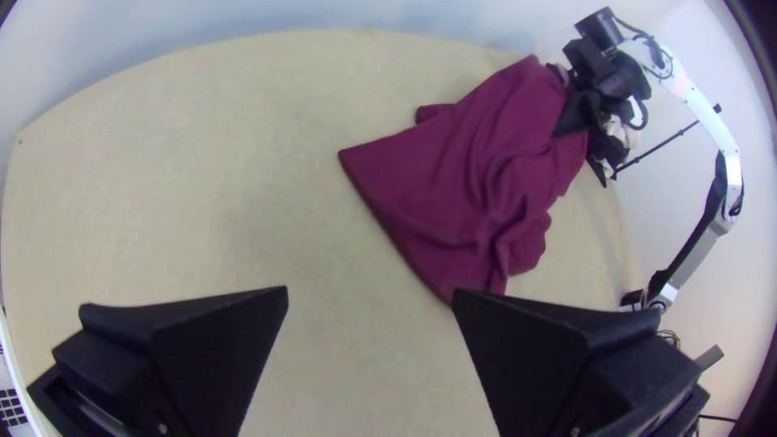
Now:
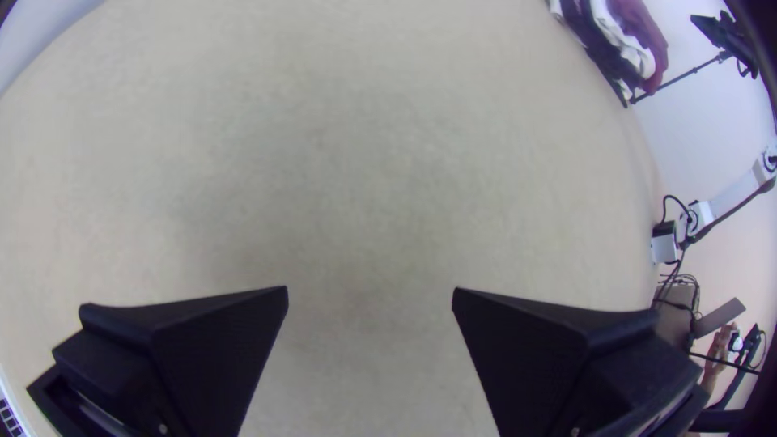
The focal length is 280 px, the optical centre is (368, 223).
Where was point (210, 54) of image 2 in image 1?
[255, 162]
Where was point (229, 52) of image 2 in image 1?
[272, 163]
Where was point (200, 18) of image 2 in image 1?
[244, 118]
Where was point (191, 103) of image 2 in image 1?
[243, 206]
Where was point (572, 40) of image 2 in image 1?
hidden
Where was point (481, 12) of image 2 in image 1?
hidden
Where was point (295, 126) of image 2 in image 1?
[324, 239]
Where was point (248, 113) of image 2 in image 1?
[289, 224]
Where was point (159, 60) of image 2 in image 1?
[211, 155]
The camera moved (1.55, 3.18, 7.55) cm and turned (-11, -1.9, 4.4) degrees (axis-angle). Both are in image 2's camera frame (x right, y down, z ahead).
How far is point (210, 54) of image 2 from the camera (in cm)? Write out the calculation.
Same point in image 1: (255, 162)
Lens distortion: too large to triangulate
Estimated depth ≈ 15.6 cm
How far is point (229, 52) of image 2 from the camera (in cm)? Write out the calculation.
Same point in image 1: (272, 163)
Lens distortion: too large to triangulate
Estimated depth ≈ 16.1 cm
